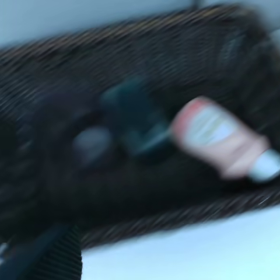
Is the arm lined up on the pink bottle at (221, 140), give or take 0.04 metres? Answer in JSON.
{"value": false}
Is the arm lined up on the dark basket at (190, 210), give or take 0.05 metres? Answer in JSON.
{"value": false}
